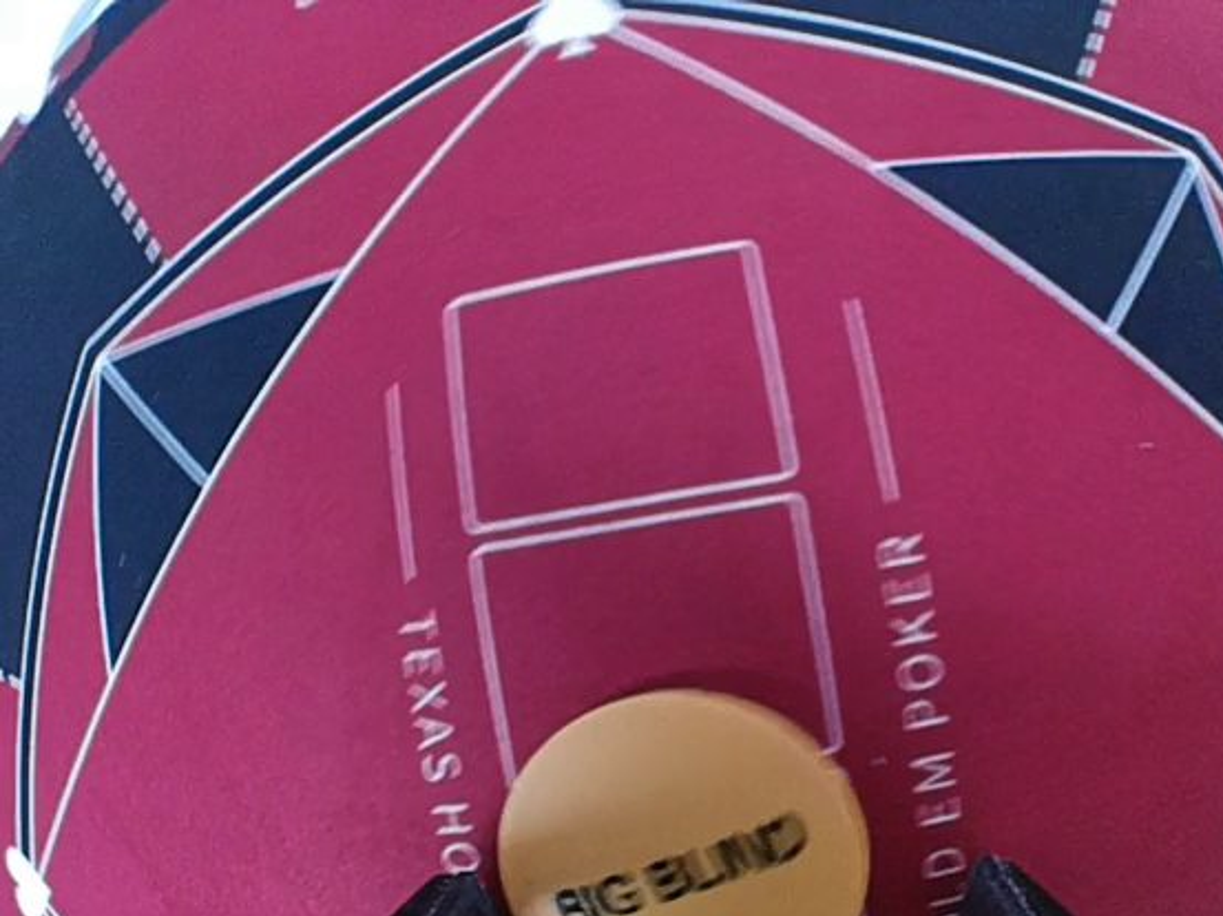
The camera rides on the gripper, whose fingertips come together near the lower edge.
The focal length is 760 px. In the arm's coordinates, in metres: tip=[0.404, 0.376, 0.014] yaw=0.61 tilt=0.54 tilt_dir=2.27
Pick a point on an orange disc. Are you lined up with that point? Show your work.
Orange disc: at (682, 850)
Going straight down, the gripper lands at: (721, 912)
Offset right in the picture ≈ -0.005 m
Offset up in the picture ≈ 0.010 m
Picture right, in the arm's axes = (cos(yaw), sin(yaw)) = (cos(0.61), sin(0.61)) = (0.820, 0.573)
Picture up, in the arm's axes = (-sin(yaw), cos(yaw)) = (-0.573, 0.820)
Move = offset right × picture right + offset up × picture up = -0.005 × (0.820, 0.573) + 0.010 × (-0.573, 0.820) = (-0.010, 0.005) m
Goal = tip + move = (0.404, 0.376) + (-0.010, 0.005) = (0.394, 0.381) m
Length of the move = √((-0.010)² + 0.005²) = 0.011 m
Lined up (within 0.02 m)? 0.011 < 0.02, so yes
